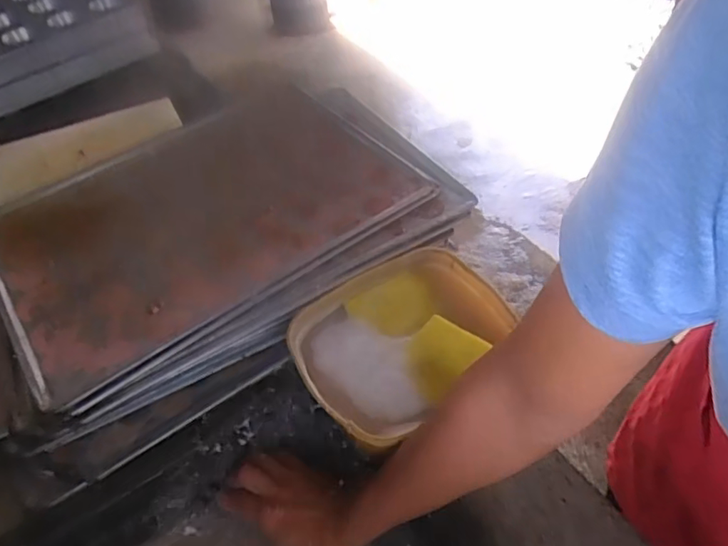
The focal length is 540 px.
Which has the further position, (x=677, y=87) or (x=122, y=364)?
(x=122, y=364)

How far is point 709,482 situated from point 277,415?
40.6 cm

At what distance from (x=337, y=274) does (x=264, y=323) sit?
0.294ft

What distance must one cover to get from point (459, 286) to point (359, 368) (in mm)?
141

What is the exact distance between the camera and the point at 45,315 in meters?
0.56

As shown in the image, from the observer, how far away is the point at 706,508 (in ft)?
1.63

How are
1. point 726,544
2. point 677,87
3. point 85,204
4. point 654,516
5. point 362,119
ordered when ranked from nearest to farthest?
1. point 677,87
2. point 726,544
3. point 654,516
4. point 85,204
5. point 362,119

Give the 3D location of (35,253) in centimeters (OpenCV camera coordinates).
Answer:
(-36.4, -2.3, 61.8)

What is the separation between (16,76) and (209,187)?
52.8 centimetres

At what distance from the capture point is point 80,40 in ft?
3.29

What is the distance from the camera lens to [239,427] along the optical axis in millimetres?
547

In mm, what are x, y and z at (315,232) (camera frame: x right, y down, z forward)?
(-54, -46, 612)

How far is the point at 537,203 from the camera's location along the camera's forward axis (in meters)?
1.82

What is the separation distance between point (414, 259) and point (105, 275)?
0.33 metres

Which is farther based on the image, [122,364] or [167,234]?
[167,234]

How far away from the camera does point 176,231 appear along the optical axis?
2.024 feet

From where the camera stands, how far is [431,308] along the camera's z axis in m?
0.56

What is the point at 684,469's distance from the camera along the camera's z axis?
515mm

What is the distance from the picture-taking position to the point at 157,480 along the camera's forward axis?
20.41 inches

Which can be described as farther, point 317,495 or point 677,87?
point 317,495

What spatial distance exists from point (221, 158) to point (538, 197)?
138.2cm

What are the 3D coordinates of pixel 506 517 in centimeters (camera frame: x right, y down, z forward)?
(12.2, 20.8, 46.6)

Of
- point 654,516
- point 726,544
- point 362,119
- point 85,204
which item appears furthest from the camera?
point 362,119
